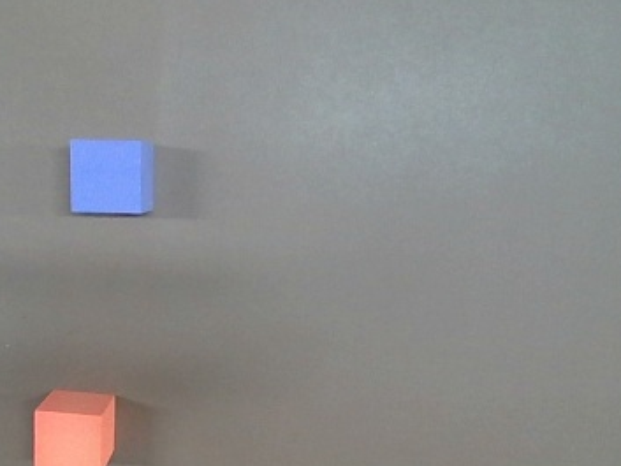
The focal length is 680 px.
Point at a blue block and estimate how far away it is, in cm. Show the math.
Pixel: (109, 169)
Edges: (71, 176), (152, 176)
Apparent size = 152 - 71 = 81 px
Actual size: about 6.6 cm
Depth = focal length * actual size / apparent size = 680 * 6.6 / 81 = 55.4 cm
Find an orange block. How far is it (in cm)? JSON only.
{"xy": [74, 424], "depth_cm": 61.3}
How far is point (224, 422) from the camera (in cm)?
66.4
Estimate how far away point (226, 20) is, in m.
0.590
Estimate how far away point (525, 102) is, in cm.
58.6
